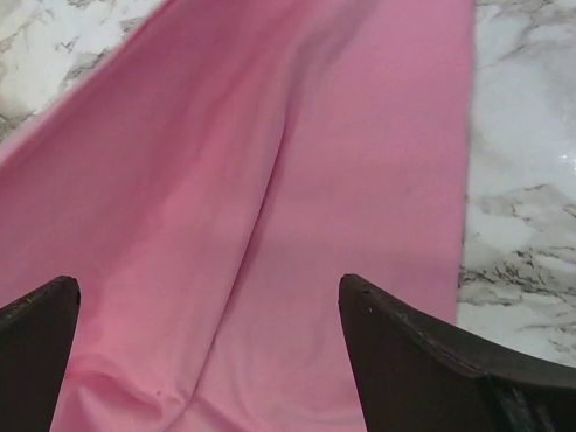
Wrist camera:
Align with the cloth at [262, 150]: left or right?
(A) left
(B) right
B
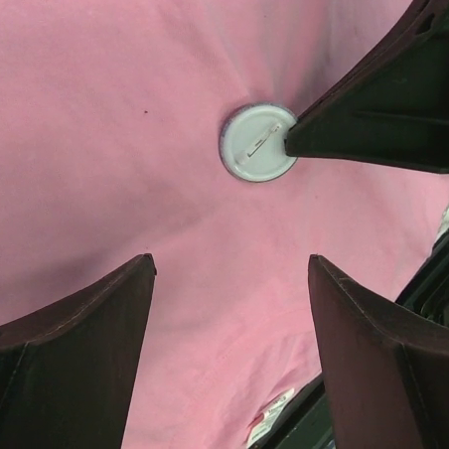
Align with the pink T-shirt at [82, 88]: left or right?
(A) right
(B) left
B
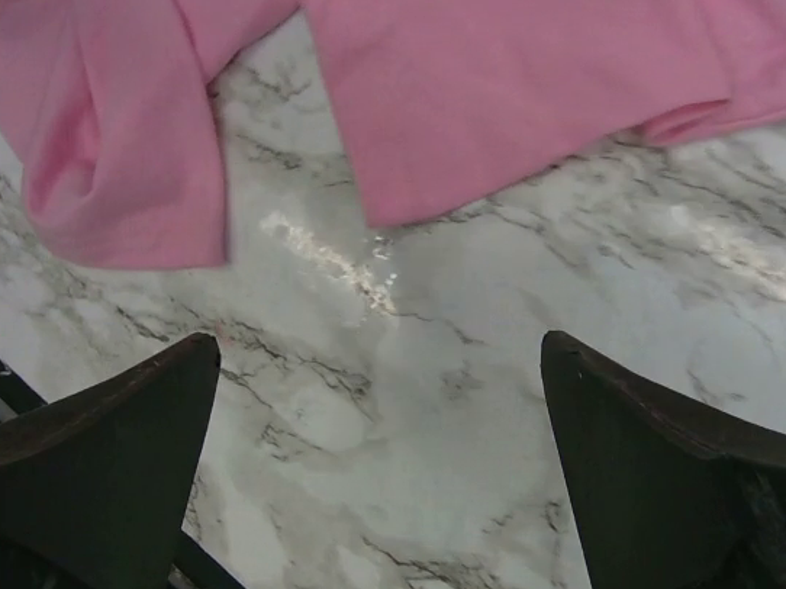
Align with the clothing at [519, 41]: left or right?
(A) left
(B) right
B
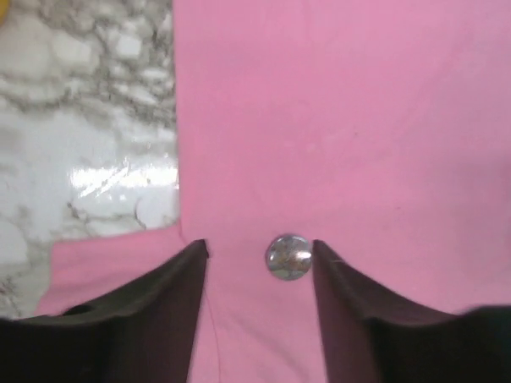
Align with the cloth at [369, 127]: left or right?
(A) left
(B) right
B
